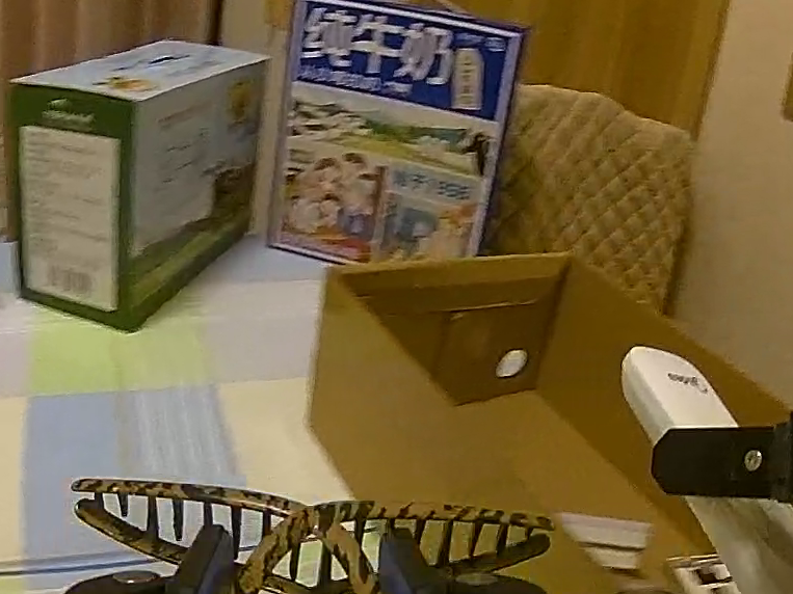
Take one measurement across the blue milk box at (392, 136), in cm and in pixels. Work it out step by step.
Actual size ≈ 22.4 cm
Endpoints: (279, 116), (500, 156)
Apparent size = √((500 − 279)² + (156 − 116)²) = 225 px
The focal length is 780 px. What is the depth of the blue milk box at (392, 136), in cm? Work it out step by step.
Distance = focal length × actual size / apparent size = 780 × 22.4 / 225 = 77.7 cm
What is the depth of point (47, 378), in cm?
57.8
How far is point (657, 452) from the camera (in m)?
0.204
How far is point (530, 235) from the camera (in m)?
0.898
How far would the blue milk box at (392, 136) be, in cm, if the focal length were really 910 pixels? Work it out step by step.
Distance = focal length × actual size / apparent size = 910 × 22.4 / 225 = 90.6 cm
